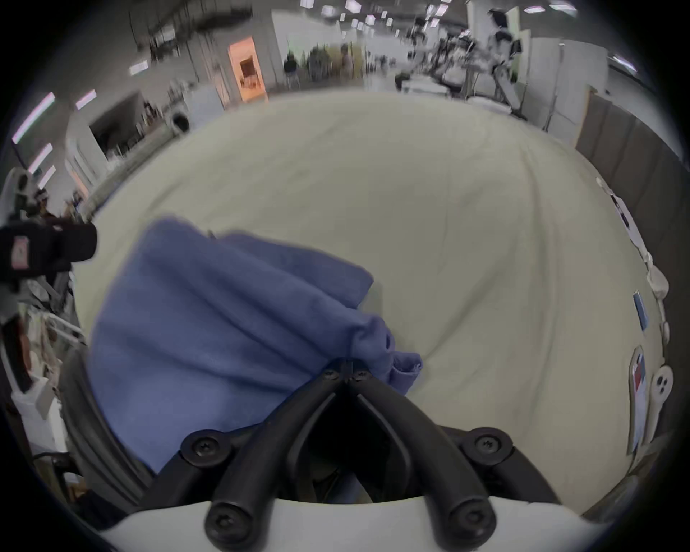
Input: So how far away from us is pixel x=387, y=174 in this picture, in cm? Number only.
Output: 19.6
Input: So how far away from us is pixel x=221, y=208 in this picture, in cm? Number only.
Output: 19.2
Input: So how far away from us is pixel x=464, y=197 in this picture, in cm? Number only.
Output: 17.1
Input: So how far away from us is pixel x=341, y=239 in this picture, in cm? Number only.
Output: 15.1
